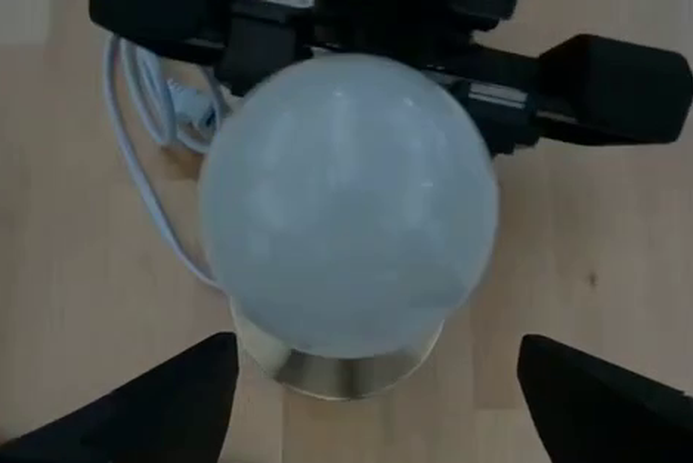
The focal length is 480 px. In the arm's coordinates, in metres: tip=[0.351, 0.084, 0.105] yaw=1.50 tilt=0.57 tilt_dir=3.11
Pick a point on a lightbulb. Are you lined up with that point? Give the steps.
Lightbulb: pixel (349, 200)
Spot straight below the gripper: (375, 351)
Gap right in the picture ≈ -0.006 m
Gap up in the picture ≈ 0.027 m
Picture right, in the arm's axes = (cos(yaw), sin(yaw)) = (cos(1.50), sin(1.50)) = (0.071, 0.997)
Picture up, in the arm's axes = (-sin(yaw), cos(yaw)) = (-0.997, 0.071)
Move = gap right · picture right + gap up · picture up = -0.006 · (0.071, 0.997) + 0.027 · (-0.997, 0.071) = (-0.027, -0.004) m
Target = tip + move = (0.351, 0.084) + (-0.027, -0.004) = (0.324, 0.080) m
Length of the move = √((-0.027)² + (-0.004)²) = 0.027 m
Lined up (within 0.02 m)? 0.027 ≥ 0.02, so no
